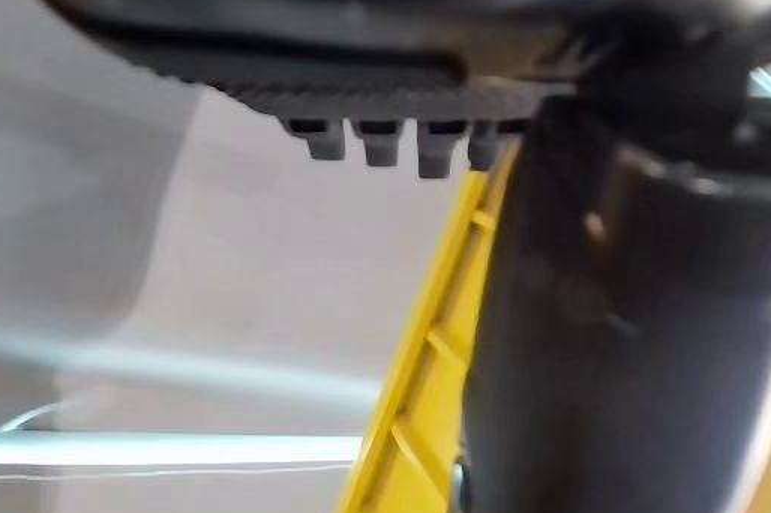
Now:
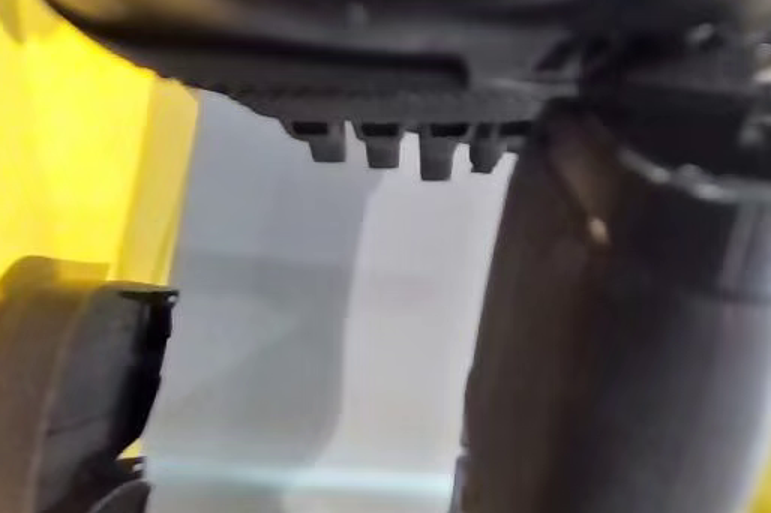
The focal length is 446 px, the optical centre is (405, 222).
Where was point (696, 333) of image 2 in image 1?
on the gripper
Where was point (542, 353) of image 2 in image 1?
on the gripper
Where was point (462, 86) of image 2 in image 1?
on the gripper
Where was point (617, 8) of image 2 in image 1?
on the gripper
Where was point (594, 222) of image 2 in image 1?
on the gripper
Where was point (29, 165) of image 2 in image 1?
out of view
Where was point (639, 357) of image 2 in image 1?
on the gripper
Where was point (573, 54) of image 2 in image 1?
on the gripper
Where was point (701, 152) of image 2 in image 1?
on the gripper
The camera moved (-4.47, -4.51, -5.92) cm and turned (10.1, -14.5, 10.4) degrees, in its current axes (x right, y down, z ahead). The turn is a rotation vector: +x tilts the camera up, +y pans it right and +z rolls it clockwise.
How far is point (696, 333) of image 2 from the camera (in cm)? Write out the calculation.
Match in image 1: it moves with the camera, so can't triangulate
Depth by eye ~ 4.5 cm
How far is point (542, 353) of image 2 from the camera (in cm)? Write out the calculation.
Match in image 1: it moves with the camera, so can't triangulate
Depth by eye ~ 5.6 cm
